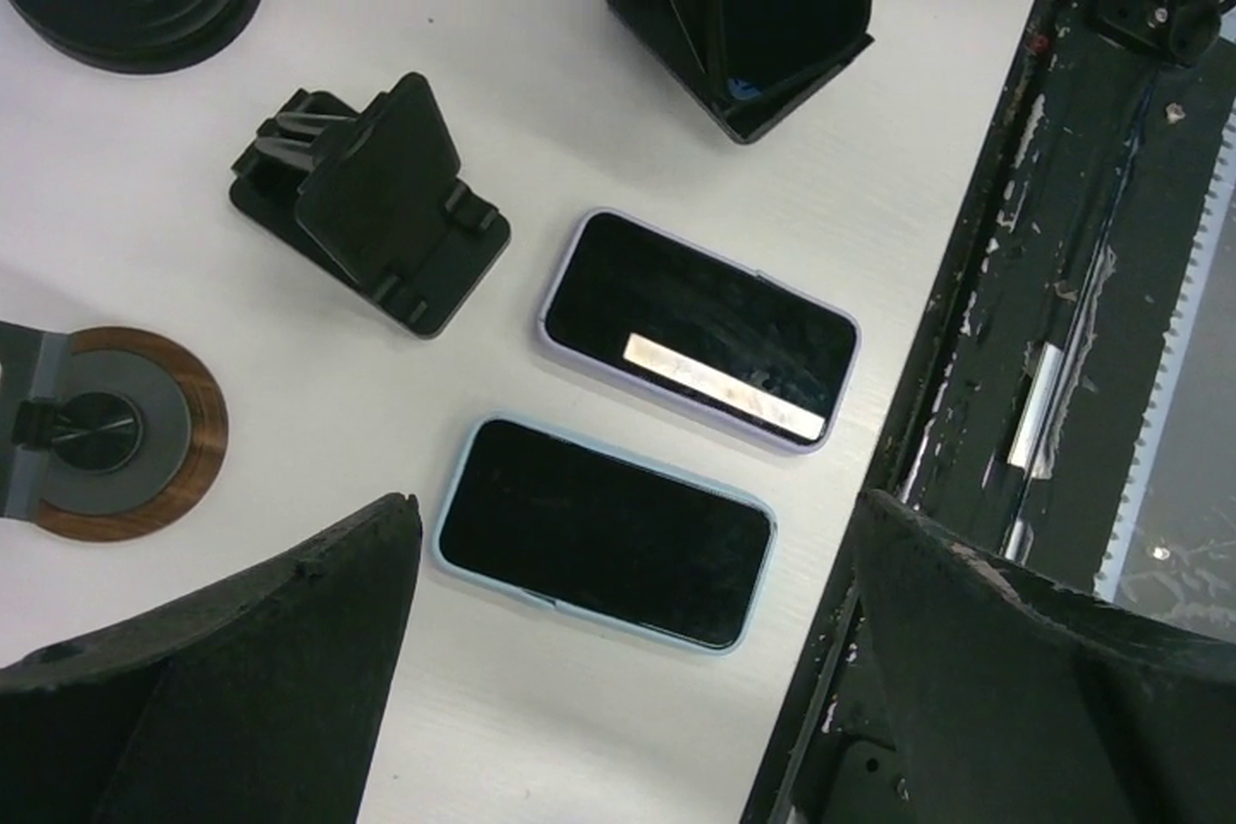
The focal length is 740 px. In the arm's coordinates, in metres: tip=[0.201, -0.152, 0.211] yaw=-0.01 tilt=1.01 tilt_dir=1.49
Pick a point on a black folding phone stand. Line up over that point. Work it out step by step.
Black folding phone stand: pixel (351, 187)
Where the gripper would land: (590, 506)
Offset right in the picture ~ -0.089 m
Offset up in the picture ~ 0.112 m
Picture right, in the arm's axes = (cos(yaw), sin(yaw)) = (cos(-0.01), sin(-0.01)) = (1.000, -0.010)
Picture up, in the arm's axes = (-sin(yaw), cos(yaw)) = (0.010, 1.000)
Move = offset right * picture right + offset up * picture up = -0.089 * (1.000, -0.010) + 0.112 * (0.010, 1.000) = (-0.088, 0.113) m
Target = tip + move = (0.201, -0.152) + (-0.088, 0.113) = (0.113, -0.039) m
Length of the move = sqrt((-0.088)**2 + 0.113**2) = 0.143 m
Already lined up (within 0.02 m)? 0.143 >= 0.02, so no
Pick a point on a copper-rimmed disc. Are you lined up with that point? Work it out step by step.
Copper-rimmed disc: pixel (138, 522)
Where the gripper would land: (590, 506)
Offset right in the picture ~ -0.195 m
Offset up in the picture ~ -0.006 m
Picture right, in the arm's axes = (cos(yaw), sin(yaw)) = (cos(-0.01), sin(-0.01)) = (1.000, -0.010)
Picture up, in the arm's axes = (-sin(yaw), cos(yaw)) = (0.010, 1.000)
Move = offset right * picture right + offset up * picture up = -0.195 * (1.000, -0.010) + (-0.006) * (0.010, 1.000) = (-0.195, -0.004) m
Target = tip + move = (0.201, -0.152) + (-0.195, -0.004) = (0.006, -0.156) m
Length of the move = sqrt((-0.195)**2 + (-0.004)**2) = 0.195 m
Lined up (within 0.02 m)? 0.195 >= 0.02, so no
